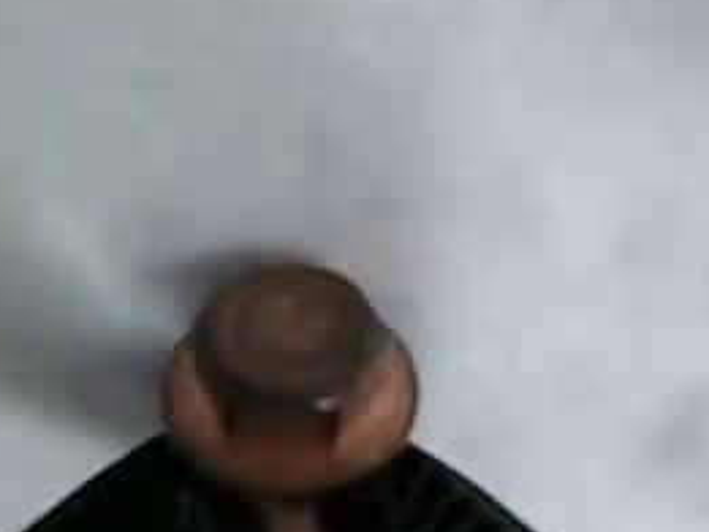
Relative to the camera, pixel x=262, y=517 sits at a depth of 123 millimeters.
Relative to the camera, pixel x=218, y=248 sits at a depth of 125 millimeters.
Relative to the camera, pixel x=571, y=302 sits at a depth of 130 millimeters.
